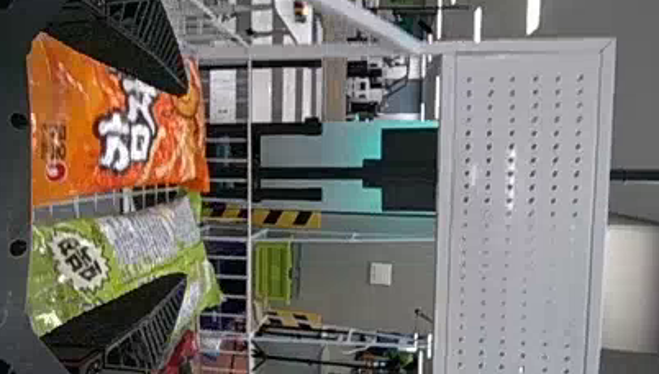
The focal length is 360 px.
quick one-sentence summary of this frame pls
A sideways view from a gripper with black ribbed fingers shows an orange and a green snack bag by a white wire rack, with a perforated white panel and an indoor workspace beyond.
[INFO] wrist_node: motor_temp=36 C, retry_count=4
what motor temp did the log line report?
36 C
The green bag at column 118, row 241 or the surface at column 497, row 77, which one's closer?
the green bag at column 118, row 241
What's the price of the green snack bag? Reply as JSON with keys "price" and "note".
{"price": null, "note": "can't tell the price from the photo"}
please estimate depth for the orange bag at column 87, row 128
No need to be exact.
273 mm
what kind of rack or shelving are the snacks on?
A white wire rack
